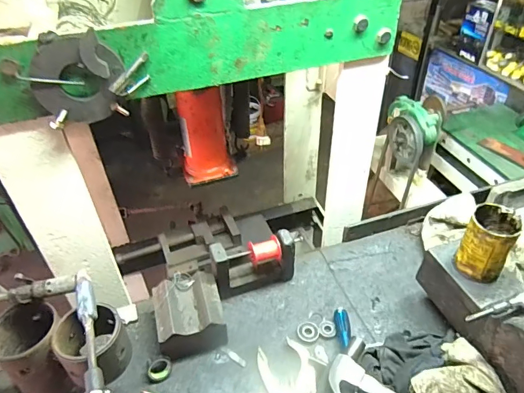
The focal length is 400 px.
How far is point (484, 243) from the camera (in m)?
0.638
